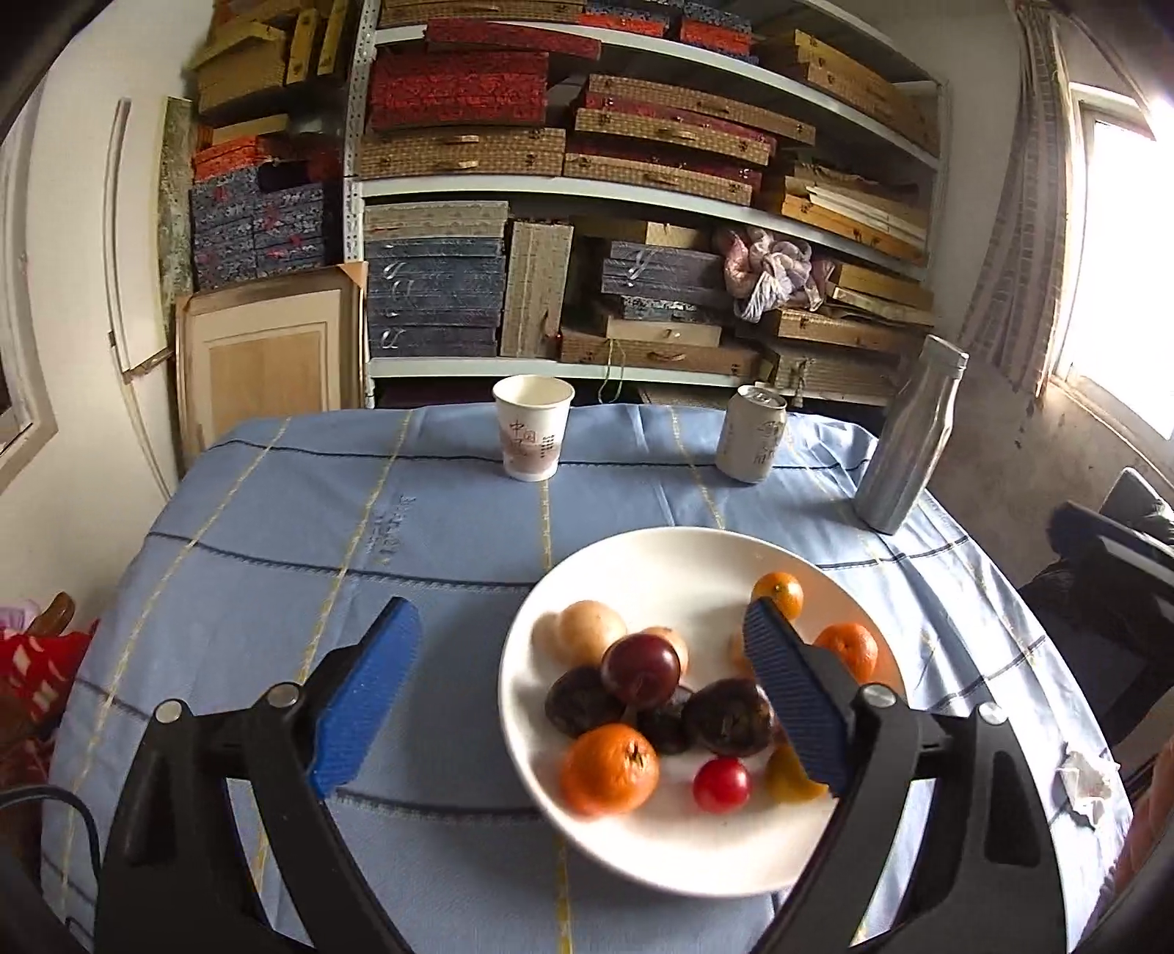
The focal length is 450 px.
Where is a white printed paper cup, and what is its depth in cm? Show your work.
Pixel: (533, 428)
Edges: (514, 478), (537, 375)
Span in the image = sqrt((537 - 514)**2 + (478 - 375)**2) = 106 px
Physical span ~ 10.1 cm
Depth = focal length * physical span / span in the image = 450 * 10.1 / 106 = 42.9 cm
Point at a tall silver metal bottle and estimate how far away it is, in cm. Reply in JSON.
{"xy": [910, 435], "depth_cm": 36.2}
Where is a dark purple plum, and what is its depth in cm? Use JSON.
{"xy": [640, 665], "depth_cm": 20.2}
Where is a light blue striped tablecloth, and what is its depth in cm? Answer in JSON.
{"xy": [309, 544], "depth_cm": 32.1}
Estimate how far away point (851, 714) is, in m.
0.064
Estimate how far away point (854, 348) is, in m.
1.249
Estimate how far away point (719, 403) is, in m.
1.411
